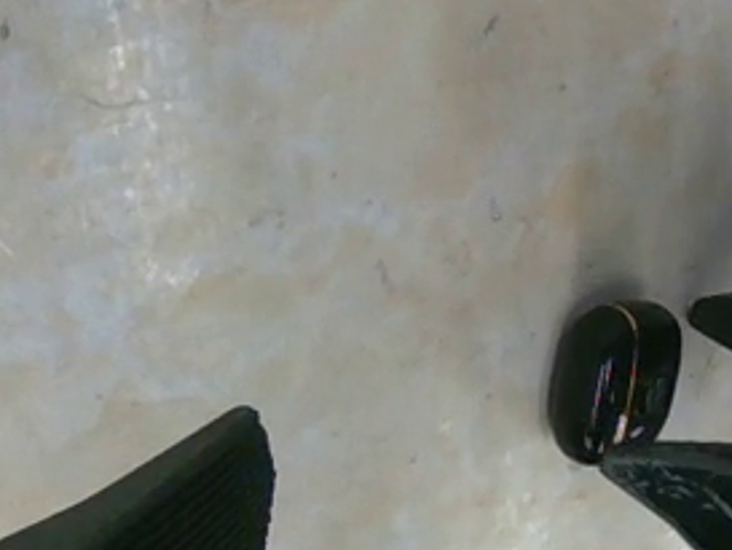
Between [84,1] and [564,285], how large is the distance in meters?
0.169

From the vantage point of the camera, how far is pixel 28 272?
25.9 cm

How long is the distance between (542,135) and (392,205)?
53 mm

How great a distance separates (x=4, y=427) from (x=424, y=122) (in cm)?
12.3

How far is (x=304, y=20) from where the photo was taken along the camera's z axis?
0.901ft

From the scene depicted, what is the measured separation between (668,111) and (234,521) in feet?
0.851

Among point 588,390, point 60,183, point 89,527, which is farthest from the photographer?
point 588,390

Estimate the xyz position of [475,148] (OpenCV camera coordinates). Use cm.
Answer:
(3.1, -3.4, 31.7)

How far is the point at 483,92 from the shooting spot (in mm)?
312

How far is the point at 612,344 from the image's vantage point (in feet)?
1.142

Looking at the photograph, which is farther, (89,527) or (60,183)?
(60,183)

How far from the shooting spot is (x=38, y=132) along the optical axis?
0.821ft

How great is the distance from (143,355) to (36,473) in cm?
3.5

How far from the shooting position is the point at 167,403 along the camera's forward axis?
11.38 inches

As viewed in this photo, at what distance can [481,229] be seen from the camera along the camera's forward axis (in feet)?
1.073

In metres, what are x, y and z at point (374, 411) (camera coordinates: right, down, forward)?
(0.004, 0.038, 0.327)

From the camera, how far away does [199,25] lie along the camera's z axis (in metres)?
0.261

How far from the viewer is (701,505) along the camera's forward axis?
1.074 ft

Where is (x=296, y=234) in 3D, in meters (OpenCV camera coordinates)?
(-0.016, -0.010, 0.293)

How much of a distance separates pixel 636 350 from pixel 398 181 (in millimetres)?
99

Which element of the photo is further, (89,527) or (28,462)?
(28,462)

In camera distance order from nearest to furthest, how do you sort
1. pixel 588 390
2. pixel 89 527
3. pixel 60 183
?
pixel 89 527 → pixel 60 183 → pixel 588 390
